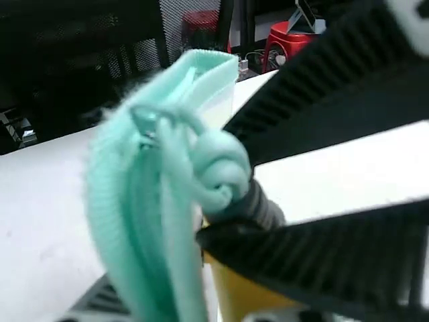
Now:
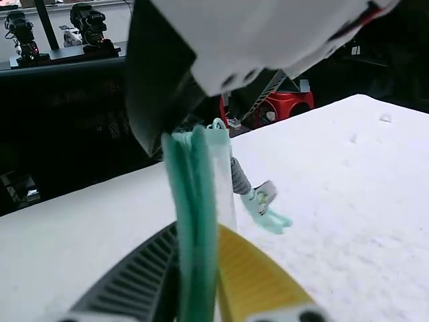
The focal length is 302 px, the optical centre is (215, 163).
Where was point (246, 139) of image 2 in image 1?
[256, 86]
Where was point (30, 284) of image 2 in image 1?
[26, 230]
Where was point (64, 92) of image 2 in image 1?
[57, 24]
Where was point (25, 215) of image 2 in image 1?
[20, 158]
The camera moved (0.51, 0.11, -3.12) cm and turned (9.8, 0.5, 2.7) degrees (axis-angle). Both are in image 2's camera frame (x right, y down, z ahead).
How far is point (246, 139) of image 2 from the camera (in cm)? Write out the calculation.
Match in image 1: (256, 86)
Lens distortion: small
Without the rotation = (256, 86) rotated by (-9.8, -0.5, -2.7) degrees = (250, 138)
Shift in x = 250 - 246 = 4 px, too small to triangulate
Estimated depth ≈ 58.7 cm
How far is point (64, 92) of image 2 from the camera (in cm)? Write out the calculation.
Match in image 1: (57, 24)
Lens distortion: small
Without the rotation = (57, 24) rotated by (-9.8, -0.5, -2.7) degrees = (58, 89)
Shift in x = 58 - 64 = -6 px, too small to triangulate
Estimated depth ≈ 56.2 cm
